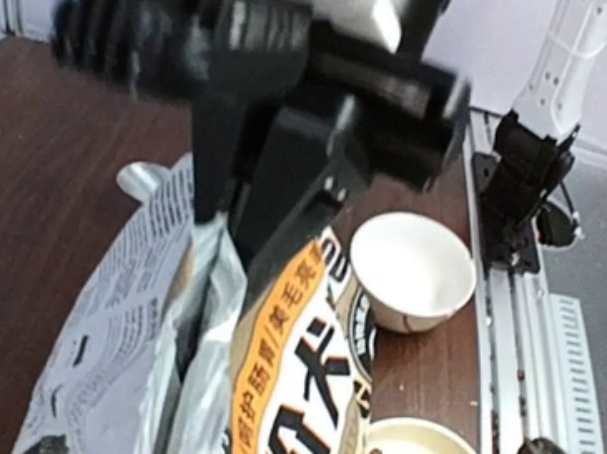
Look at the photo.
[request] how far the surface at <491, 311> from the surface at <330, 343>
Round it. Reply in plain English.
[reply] The real-world distance between the surface at <491, 311> and the surface at <330, 343> is approximately 35 cm.
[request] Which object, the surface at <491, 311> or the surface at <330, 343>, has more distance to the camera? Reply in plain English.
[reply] As for the surface at <491, 311> and the surface at <330, 343>, the farther away is the surface at <491, 311>.
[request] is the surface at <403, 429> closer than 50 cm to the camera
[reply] yes
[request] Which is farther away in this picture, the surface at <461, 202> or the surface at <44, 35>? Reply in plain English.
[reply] From the camera's viewpoint, the farther of the surface at <461, 202> and the surface at <44, 35> is the surface at <44, 35>.
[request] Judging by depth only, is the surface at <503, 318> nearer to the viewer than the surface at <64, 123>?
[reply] yes
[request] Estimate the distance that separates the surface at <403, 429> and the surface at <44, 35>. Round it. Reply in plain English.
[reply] The 3D distance between the surface at <403, 429> and the surface at <44, 35> comes to 79 cm.
